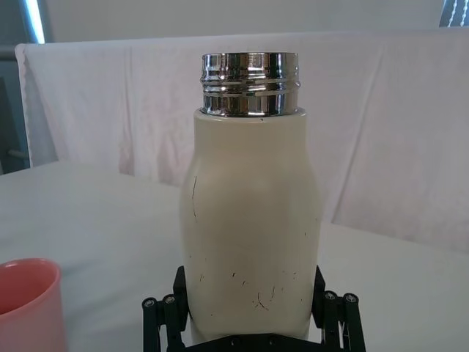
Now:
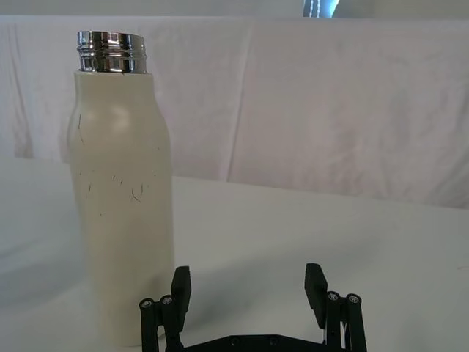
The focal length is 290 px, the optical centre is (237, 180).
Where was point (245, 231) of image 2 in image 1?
[375, 307]
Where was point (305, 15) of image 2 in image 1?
[442, 23]
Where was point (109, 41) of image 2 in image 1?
moved
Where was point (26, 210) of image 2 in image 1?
[129, 240]
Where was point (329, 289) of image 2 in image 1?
out of view
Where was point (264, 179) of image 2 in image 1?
[380, 223]
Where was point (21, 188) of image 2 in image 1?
[124, 211]
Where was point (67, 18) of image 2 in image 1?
[178, 40]
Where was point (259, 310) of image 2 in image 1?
out of view
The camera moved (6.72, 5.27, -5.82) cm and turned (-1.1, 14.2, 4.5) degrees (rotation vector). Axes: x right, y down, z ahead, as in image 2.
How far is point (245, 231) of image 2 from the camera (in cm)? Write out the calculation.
Match in image 1: (375, 307)
Lens distortion: small
With the camera's turn undone = (375, 307) rotated by (1.1, -14.2, -4.5) degrees = (302, 283)
Shift in x = 302 - 245 = 57 px
Pixels from centre = 302 - 237 = 65 px
Depth = (focal length * move right - pixels from centre * move ahead) / shift = (290 * 6.72 - 65 * (-5.82)) / 57 = (1948.8 - (-378.3)) / 57 = 2327.1 / 57 = 40.8 cm
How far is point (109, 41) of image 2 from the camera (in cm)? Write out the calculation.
Match in image 1: it moved, so can't triangulate
Estimated depth ≈ 17.4 cm
